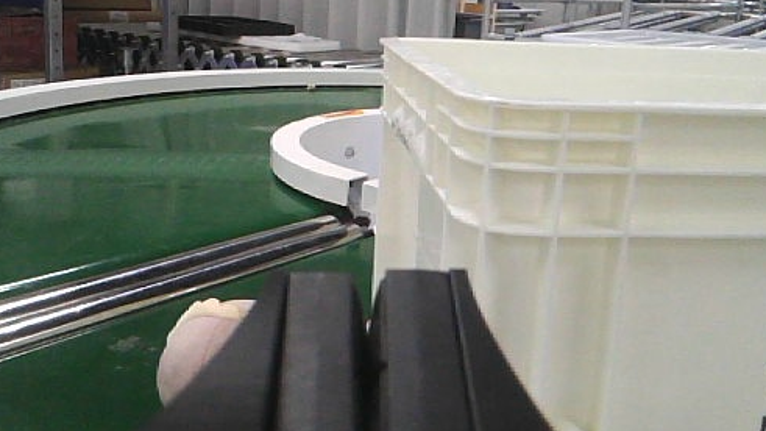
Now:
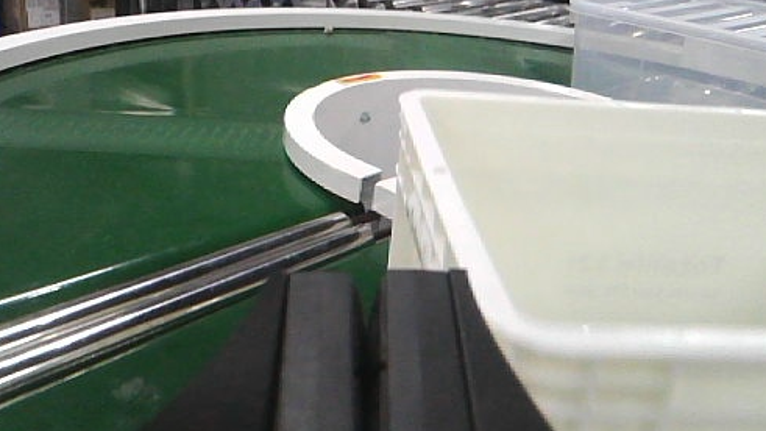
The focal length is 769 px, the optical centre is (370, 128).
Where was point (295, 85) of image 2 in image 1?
[280, 125]
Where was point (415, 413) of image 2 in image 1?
on the gripper
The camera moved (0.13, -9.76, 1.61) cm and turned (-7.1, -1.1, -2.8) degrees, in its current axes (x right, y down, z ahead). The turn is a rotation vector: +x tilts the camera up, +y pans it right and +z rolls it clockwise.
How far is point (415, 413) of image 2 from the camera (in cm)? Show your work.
Same point in image 1: it moves with the camera, so can't triangulate
Depth: about 8.6 cm
